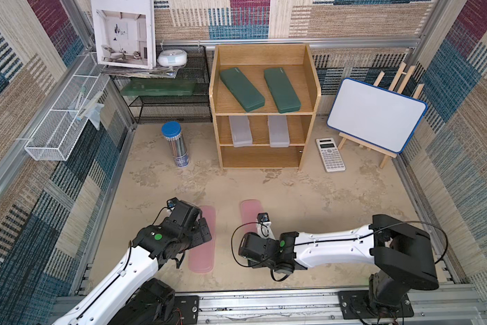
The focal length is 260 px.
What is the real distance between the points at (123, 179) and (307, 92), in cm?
77.8
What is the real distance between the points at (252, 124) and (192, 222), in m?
0.447
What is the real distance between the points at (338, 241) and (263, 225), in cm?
27.9
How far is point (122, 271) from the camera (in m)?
0.493
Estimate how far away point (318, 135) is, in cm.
119.8
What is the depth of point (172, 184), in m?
1.025
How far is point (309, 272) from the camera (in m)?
0.818
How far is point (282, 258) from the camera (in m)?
0.590
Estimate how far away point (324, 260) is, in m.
0.541
